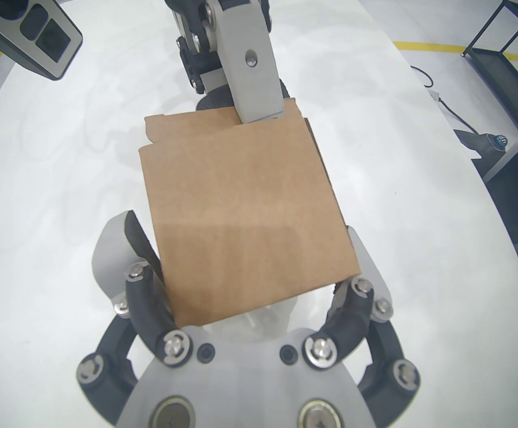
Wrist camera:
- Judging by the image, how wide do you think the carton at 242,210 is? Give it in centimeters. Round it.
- 8 cm
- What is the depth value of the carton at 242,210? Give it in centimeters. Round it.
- 8 cm
